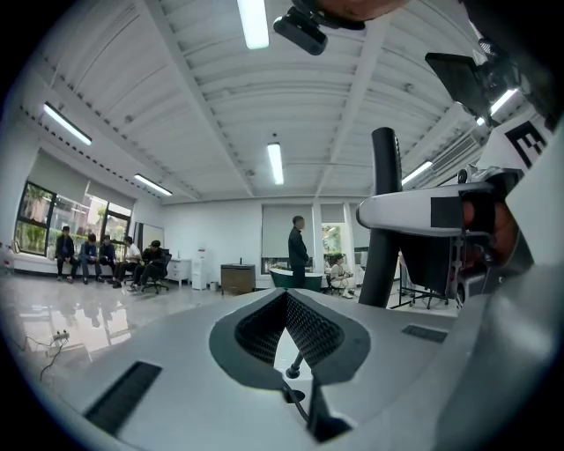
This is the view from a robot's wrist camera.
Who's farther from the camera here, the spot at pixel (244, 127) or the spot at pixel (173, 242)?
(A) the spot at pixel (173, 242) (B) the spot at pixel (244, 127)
A
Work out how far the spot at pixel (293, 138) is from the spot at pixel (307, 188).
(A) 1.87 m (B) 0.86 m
A
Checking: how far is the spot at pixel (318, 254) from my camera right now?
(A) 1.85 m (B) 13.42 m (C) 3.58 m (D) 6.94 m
C
